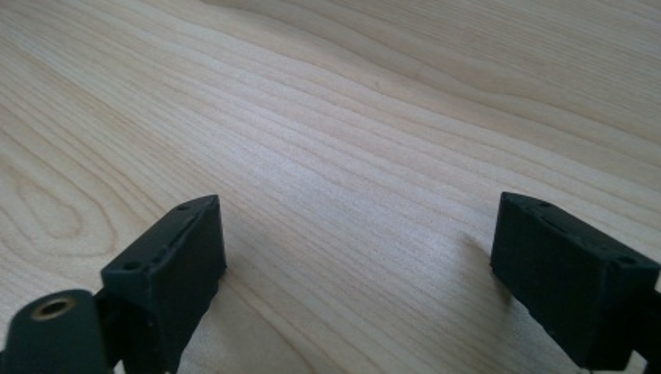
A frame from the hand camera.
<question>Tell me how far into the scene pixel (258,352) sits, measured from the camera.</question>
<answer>About 9.1 centimetres</answer>
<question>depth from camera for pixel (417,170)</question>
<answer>About 11.9 centimetres</answer>
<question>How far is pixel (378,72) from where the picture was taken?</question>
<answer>About 14.2 centimetres</answer>
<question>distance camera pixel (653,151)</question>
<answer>About 12.3 centimetres</answer>
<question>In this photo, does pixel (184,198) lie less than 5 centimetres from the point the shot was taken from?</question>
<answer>No</answer>
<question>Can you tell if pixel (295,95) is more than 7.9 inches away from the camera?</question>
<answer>No</answer>
